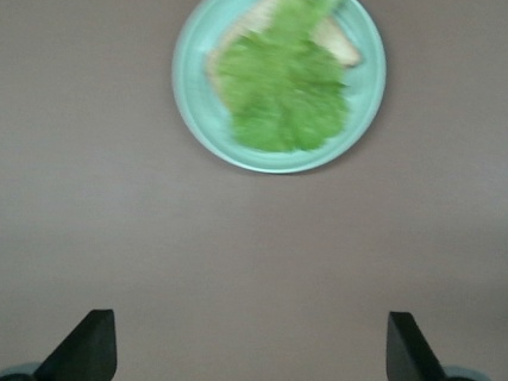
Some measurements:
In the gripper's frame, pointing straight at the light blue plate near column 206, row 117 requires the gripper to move up.
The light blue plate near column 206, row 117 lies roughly 31.4 centimeters from the fingertips.
